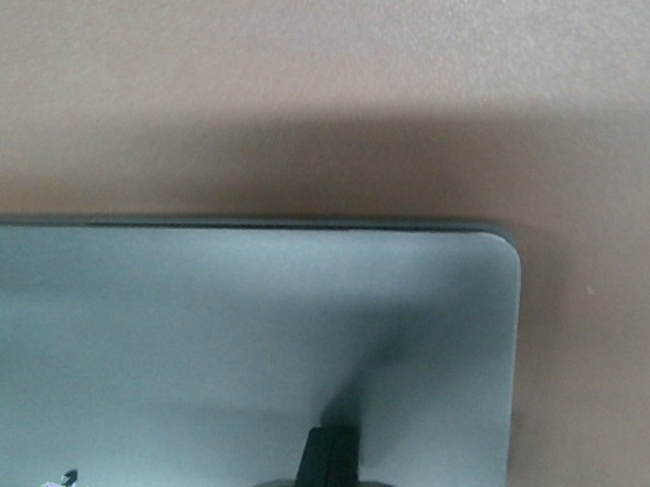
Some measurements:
| sensor-to-lid seen at column 205, row 336 distance | 6.4in. |
| the lid seen at column 205, row 336 → the spot at column 530, row 120 length | 4.3in. |
| the spot at column 476, row 48 distance to camera | 5.2in. |
| direct distance the spot at column 578, row 199–the spot at column 530, row 305 | 1.3in. |
| the spot at column 530, row 120 observed depth | 5.3in. |
